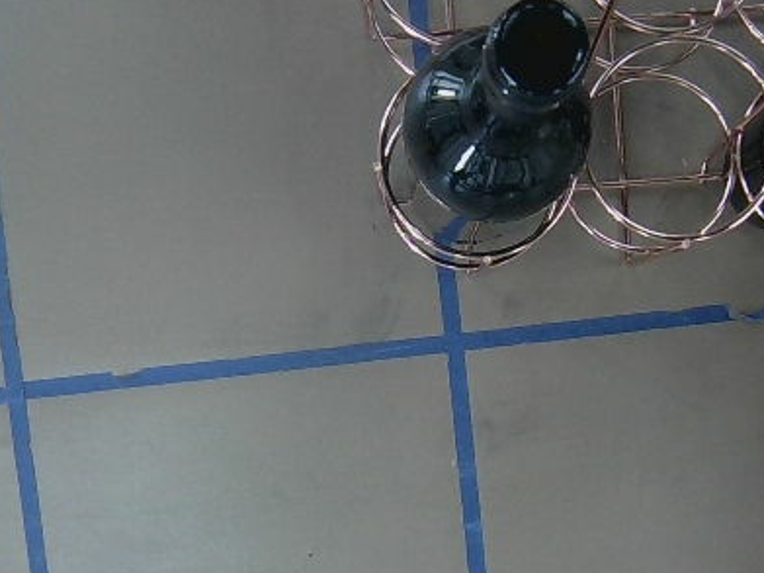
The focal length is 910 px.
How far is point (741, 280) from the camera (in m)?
0.50
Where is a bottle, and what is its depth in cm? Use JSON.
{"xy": [487, 159], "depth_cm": 31.8}
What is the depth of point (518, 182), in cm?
32.6
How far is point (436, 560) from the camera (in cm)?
51.2
